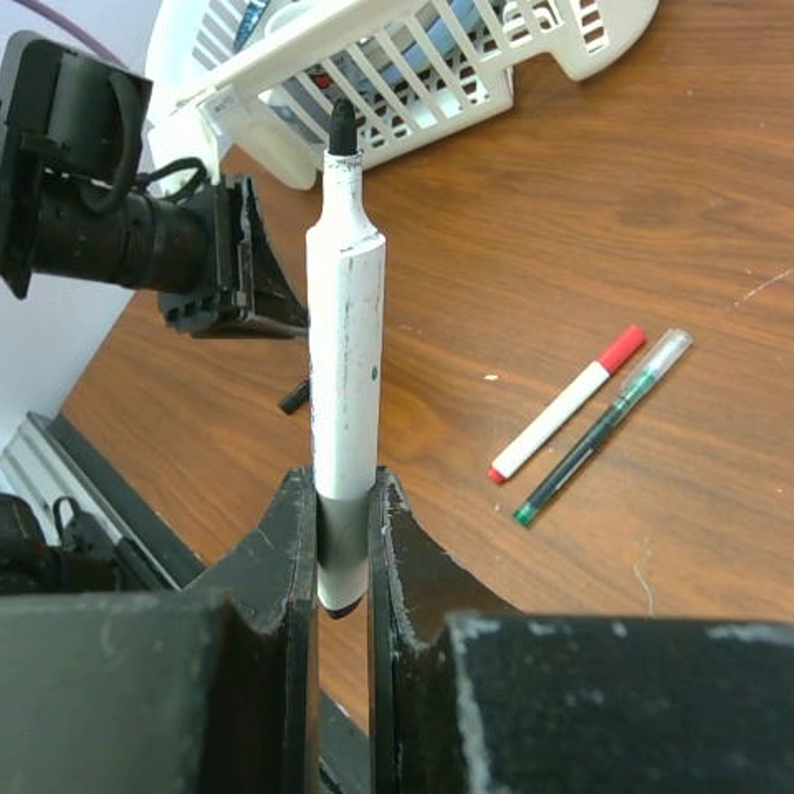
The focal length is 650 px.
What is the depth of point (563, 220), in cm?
44.6
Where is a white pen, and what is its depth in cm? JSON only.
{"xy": [346, 247], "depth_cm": 9.9}
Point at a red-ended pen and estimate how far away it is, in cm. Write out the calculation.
Position in the image: (589, 381)
Edges: (492, 478), (640, 330)
Span in pixels = sqrt((640 - 492)**2 + (478 - 330)**2) = 209 px
True span ~ 12.3 cm
Distance = focal length * true span / span in pixels = 650 * 12.3 / 209 = 38.3 cm
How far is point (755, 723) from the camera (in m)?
0.031
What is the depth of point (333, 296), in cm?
10.2
